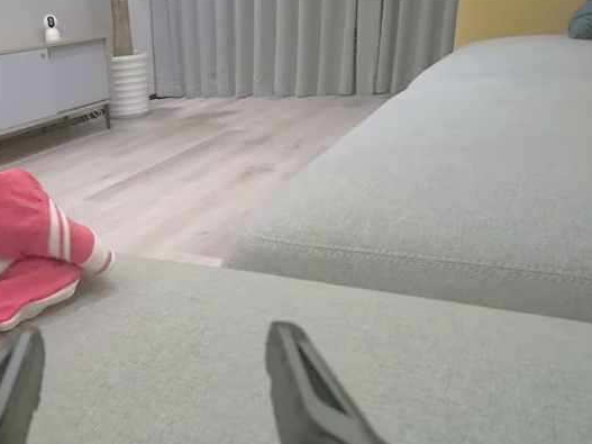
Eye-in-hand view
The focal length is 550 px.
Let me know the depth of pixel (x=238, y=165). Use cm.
approximately 229.8 centimeters
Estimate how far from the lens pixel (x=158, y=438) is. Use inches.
approximately 9.6 inches
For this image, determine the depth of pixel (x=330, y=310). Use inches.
approximately 15.0 inches
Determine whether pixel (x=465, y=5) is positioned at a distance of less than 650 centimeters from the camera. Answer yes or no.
yes
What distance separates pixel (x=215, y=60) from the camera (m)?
approximately 4.090 meters
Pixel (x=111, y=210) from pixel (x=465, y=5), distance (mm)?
approximately 1836 millimeters
